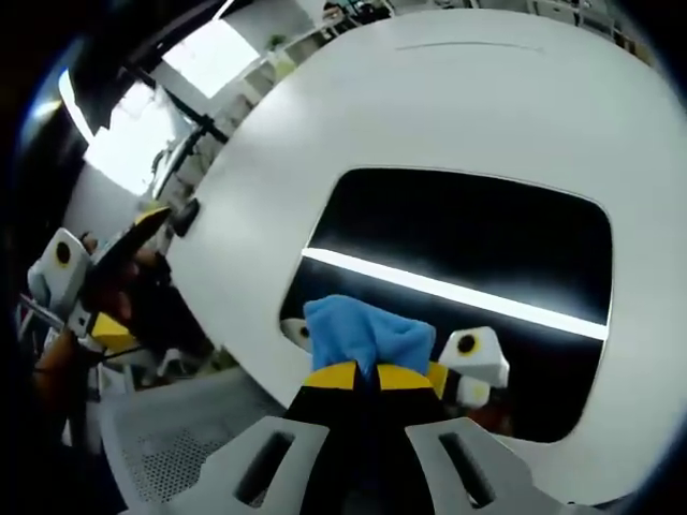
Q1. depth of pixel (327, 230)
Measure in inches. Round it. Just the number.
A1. 7

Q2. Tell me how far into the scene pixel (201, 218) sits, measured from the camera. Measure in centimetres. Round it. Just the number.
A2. 38

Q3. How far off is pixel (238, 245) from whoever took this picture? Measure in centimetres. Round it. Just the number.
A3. 26

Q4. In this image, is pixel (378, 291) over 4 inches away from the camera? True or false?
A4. true

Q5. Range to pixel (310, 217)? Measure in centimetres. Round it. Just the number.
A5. 21

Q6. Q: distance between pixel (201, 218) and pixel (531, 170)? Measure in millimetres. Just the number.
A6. 522

